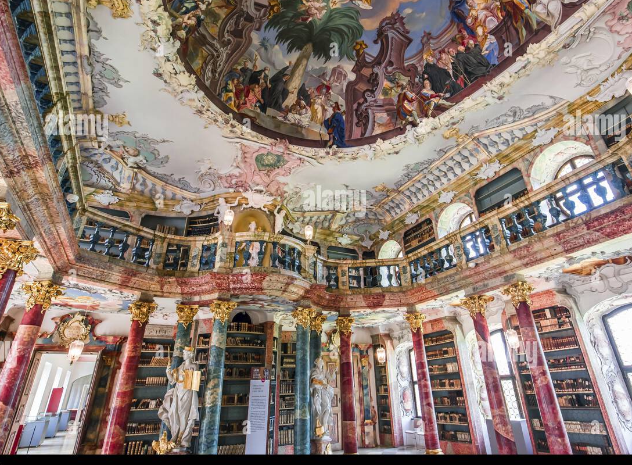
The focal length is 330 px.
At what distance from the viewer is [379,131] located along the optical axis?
12.7 metres

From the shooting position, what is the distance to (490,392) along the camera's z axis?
412 inches

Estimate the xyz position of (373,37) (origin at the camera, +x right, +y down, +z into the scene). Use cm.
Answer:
(210, -700, 1178)

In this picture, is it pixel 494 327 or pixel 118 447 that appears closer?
pixel 118 447

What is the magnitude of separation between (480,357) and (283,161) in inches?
385

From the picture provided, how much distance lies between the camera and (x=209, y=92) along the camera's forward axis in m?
10.6

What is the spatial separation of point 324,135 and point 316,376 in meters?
8.97

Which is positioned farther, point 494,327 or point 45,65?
point 494,327

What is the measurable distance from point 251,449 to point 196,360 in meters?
3.55

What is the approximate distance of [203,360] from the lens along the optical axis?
12.5 meters

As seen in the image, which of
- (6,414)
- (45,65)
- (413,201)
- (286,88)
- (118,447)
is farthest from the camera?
(413,201)

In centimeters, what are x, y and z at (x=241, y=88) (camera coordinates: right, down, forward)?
(-250, -490, 1141)

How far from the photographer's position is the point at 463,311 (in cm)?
1428

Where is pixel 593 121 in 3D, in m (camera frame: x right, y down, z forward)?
(8.53, -3.40, 9.71)

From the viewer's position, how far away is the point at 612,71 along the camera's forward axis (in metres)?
8.92

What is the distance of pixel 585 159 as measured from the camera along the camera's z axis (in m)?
10.1

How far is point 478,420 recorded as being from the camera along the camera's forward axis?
13.0 metres

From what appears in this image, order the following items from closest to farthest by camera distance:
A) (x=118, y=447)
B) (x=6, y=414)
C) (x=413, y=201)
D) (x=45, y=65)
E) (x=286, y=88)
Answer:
1. (x=45, y=65)
2. (x=6, y=414)
3. (x=118, y=447)
4. (x=286, y=88)
5. (x=413, y=201)

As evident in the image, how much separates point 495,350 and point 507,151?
8.01 metres

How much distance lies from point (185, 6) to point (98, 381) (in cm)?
1401

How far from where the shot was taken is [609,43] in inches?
332

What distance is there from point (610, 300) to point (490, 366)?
14.3 ft

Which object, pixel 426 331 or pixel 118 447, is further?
pixel 426 331
